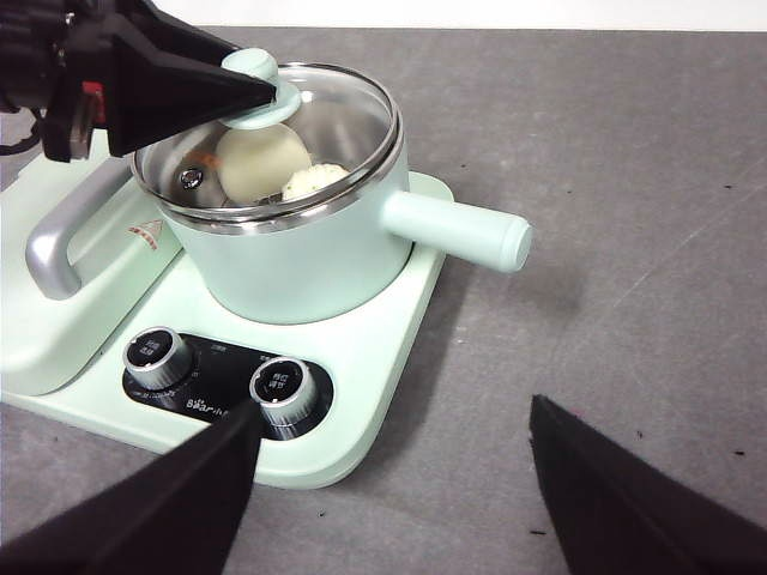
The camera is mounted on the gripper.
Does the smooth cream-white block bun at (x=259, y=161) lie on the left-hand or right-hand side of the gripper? Left.
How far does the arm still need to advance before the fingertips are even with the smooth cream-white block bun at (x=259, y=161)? Approx. 26.0 cm.
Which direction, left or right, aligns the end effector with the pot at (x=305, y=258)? Left.
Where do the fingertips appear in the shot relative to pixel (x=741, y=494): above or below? Above.
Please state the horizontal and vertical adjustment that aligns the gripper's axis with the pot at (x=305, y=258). 4.9 cm to the left, 2.2 cm down.
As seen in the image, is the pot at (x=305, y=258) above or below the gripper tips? Above.
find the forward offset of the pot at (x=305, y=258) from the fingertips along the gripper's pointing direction Approx. 18.0 cm.
